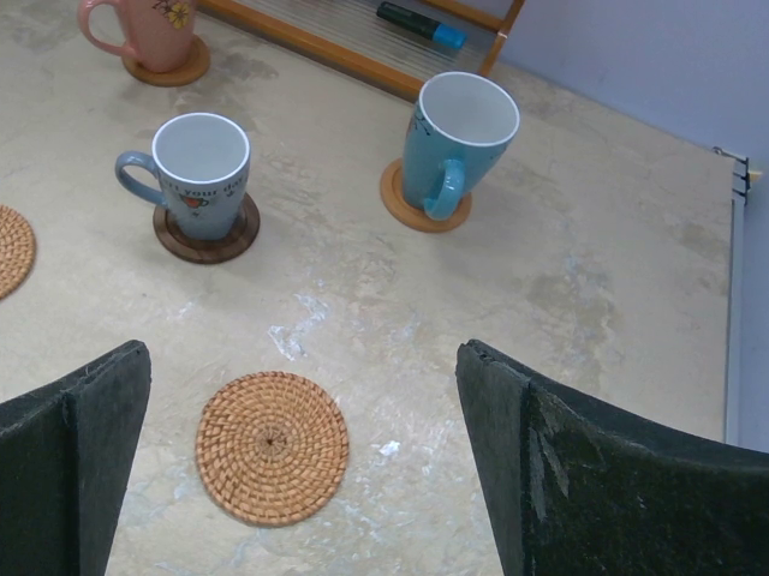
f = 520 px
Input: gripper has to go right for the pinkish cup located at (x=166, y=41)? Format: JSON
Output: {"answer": false}
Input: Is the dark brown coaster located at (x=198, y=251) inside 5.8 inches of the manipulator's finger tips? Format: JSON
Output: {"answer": false}
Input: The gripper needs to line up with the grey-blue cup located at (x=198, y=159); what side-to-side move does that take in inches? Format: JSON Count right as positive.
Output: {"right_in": -3}
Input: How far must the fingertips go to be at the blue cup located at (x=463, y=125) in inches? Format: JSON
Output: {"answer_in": 14}
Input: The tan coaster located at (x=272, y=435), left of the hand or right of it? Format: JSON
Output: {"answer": "left"}
